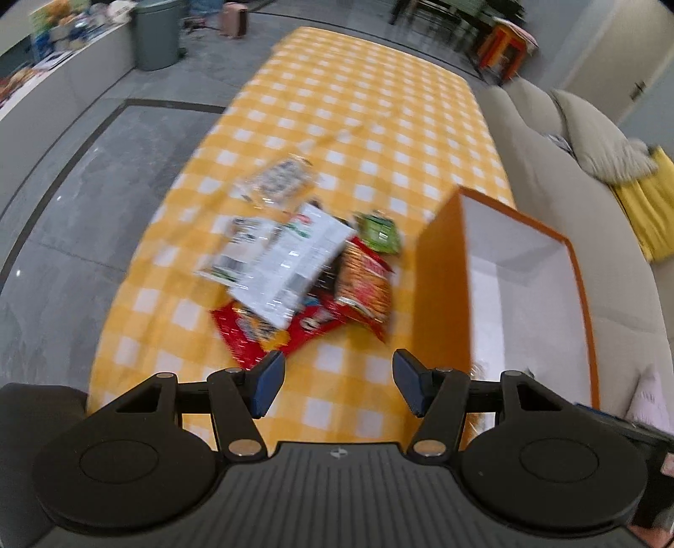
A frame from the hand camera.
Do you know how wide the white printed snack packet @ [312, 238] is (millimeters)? Measured across, the white printed snack packet @ [312, 238] comes to 57 mm.
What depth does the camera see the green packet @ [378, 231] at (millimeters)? The z-distance from the camera to the green packet @ [378, 231] is 381 mm.
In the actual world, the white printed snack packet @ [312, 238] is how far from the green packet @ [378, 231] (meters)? The straight-line distance between the white printed snack packet @ [312, 238] and the green packet @ [378, 231] is 0.097 m.
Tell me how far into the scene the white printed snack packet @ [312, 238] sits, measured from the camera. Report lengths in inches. In camera coordinates, the white printed snack packet @ [312, 238] has a depth of 12.7 in.
